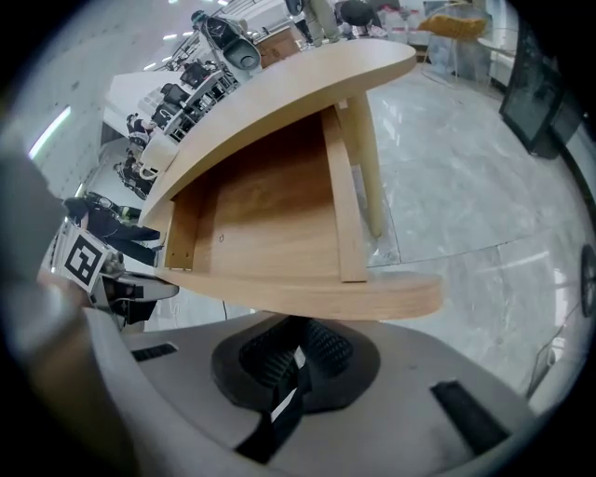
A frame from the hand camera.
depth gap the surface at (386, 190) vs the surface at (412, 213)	2.4 in.
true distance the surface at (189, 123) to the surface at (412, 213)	167.6 in.
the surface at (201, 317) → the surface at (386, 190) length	46.8 in.
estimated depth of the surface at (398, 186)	17.9 in.
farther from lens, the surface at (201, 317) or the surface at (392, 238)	The surface at (201, 317).
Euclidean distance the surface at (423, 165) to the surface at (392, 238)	13.9 in.
